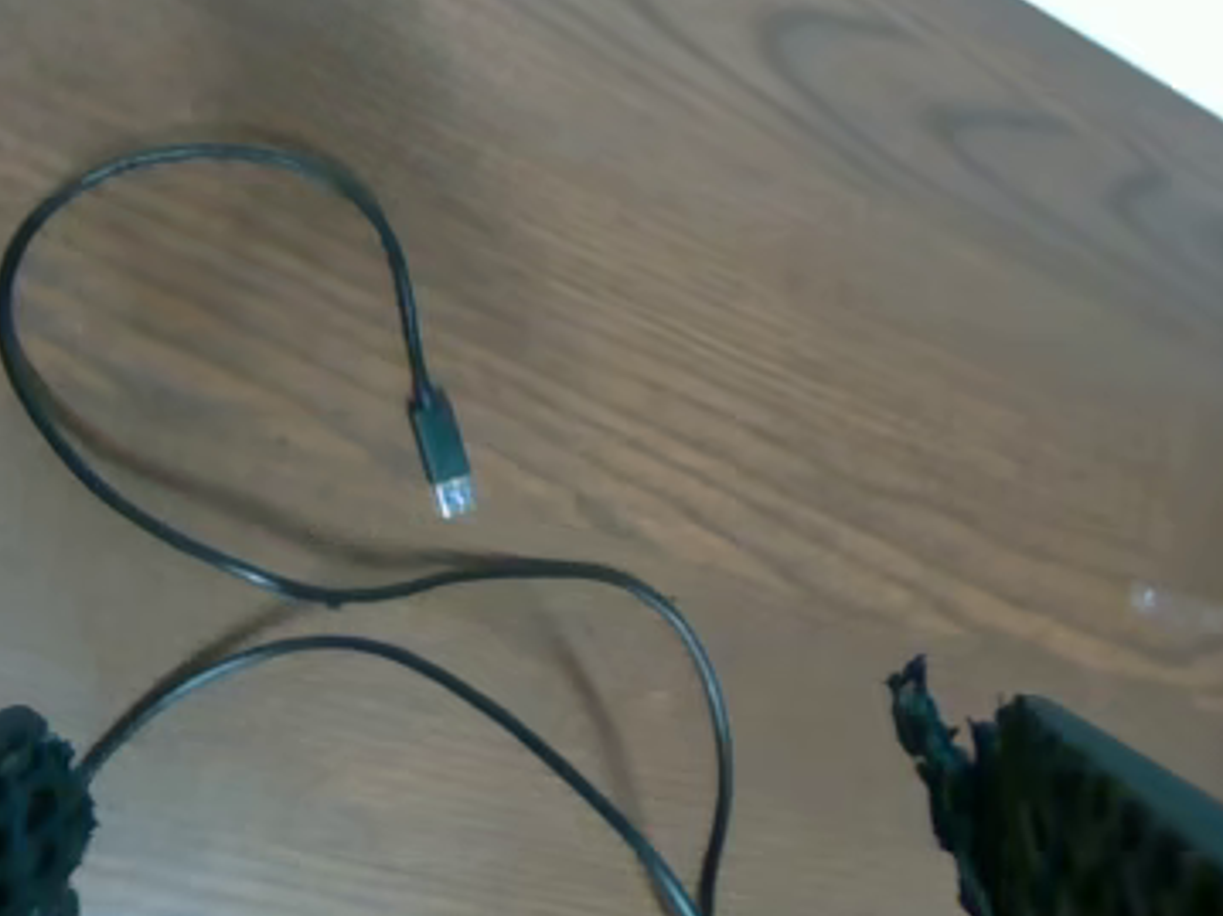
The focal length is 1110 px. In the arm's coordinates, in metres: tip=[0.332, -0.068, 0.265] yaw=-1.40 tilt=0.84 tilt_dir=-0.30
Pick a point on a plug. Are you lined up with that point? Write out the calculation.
Plug: at (437, 430)
Going straight down, the gripper lands at: (105, 700)
Gap right in the picture ≈ 0.102 m
Gap up in the picture ≈ 0.094 m
Picture right, in the arm's axes = (cos(yaw), sin(yaw)) = (cos(-1.40), sin(-1.40)) = (0.170, -0.985)
Picture up, in the arm's axes = (-sin(yaw), cos(yaw)) = (0.985, 0.170)
Move = gap right × picture right + gap up × picture up = 0.102 × (0.170, -0.985) + 0.094 × (0.985, 0.170) = (0.110, -0.084) m
Goal = tip + move = (0.332, -0.068) + (0.110, -0.084) = (0.442, -0.152) m
Distance to move = √(0.110² + (-0.084)²) = 0.138 m
Lined up (within 0.02 m)? 0.138 ≥ 0.02, so no
